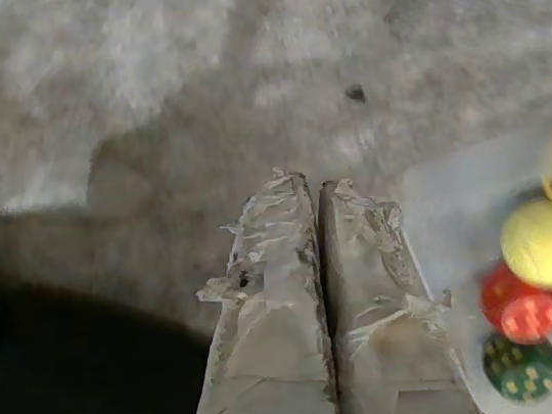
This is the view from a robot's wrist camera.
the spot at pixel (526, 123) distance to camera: 478 millimetres
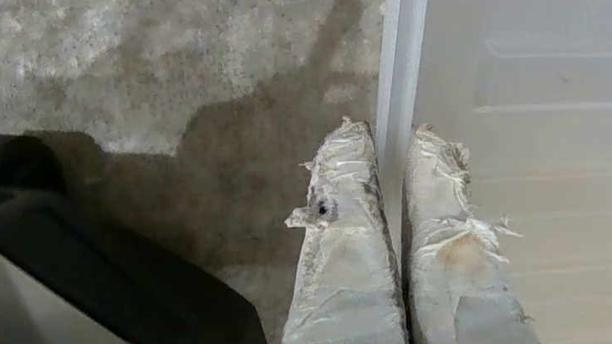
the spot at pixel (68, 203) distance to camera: 382 millimetres
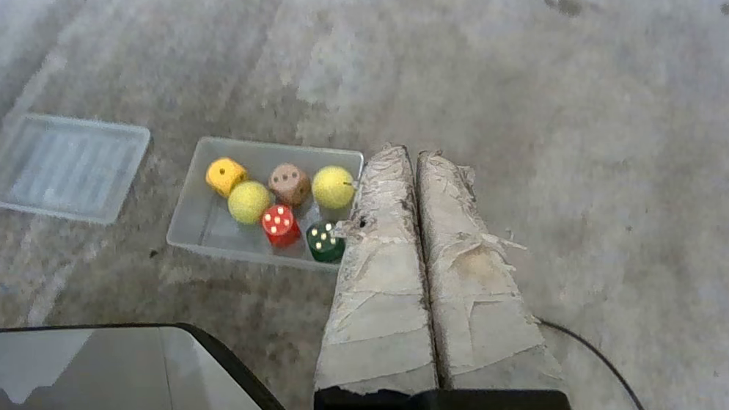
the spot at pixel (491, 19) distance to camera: 890 millimetres
